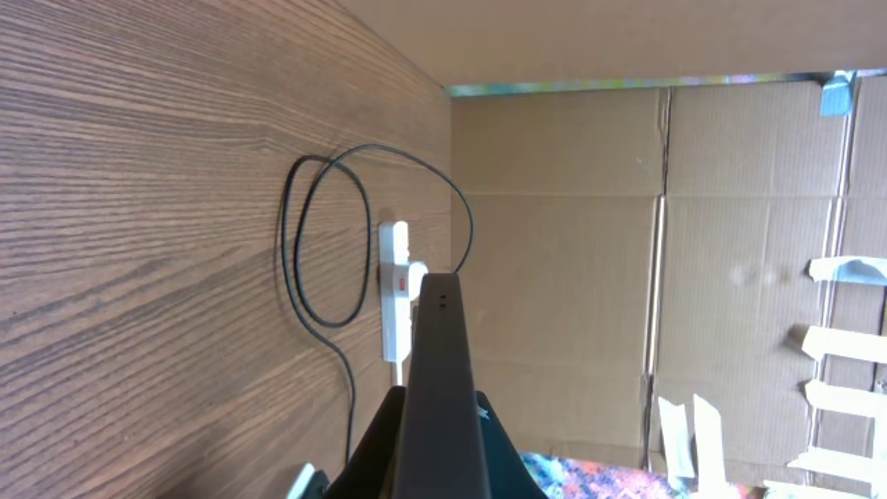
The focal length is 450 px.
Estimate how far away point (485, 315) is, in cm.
102.5
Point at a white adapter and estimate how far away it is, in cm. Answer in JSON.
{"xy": [402, 272], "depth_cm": 62.8}
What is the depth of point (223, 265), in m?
0.35
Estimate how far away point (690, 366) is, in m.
0.92
